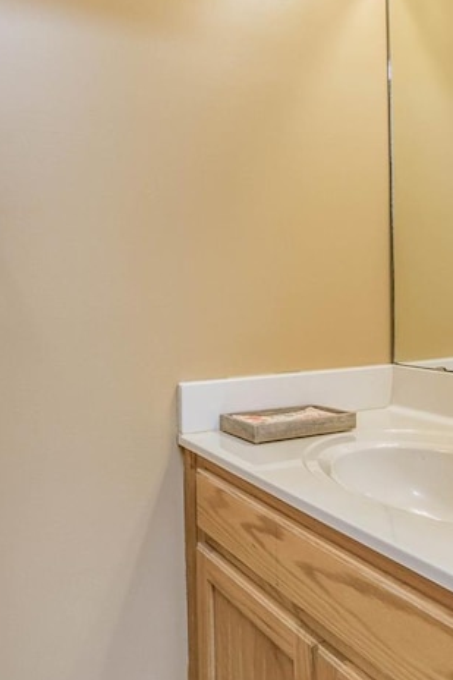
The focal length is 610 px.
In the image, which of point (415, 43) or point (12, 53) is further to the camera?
point (415, 43)

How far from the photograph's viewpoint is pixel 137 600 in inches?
48.9

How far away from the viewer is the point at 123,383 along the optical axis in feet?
3.91

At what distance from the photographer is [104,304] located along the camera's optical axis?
1.16 meters

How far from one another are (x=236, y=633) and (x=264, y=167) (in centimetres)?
91

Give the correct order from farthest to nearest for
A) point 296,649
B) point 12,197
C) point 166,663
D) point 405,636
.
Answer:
point 166,663 > point 12,197 > point 296,649 > point 405,636

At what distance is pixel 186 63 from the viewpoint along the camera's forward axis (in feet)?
3.94

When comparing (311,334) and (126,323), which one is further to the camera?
(311,334)

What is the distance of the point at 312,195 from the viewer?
1.37 m

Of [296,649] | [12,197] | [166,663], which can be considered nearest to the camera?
[296,649]

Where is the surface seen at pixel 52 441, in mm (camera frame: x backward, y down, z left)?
(-1136, 186, 326)

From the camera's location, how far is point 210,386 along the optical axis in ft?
4.15

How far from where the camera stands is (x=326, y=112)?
137cm

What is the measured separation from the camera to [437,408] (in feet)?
4.54

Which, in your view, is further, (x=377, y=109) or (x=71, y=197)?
(x=377, y=109)

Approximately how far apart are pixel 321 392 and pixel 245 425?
11.8 inches

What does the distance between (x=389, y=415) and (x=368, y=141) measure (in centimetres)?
65

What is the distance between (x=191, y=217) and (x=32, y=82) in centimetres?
39

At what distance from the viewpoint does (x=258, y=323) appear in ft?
4.35

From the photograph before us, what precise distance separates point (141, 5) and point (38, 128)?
1.08 feet

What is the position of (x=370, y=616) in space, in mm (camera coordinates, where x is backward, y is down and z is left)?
(-758, 329, -171)

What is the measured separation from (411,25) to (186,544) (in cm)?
127

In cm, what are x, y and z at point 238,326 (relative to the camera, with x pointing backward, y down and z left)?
(-130, -3, -2)
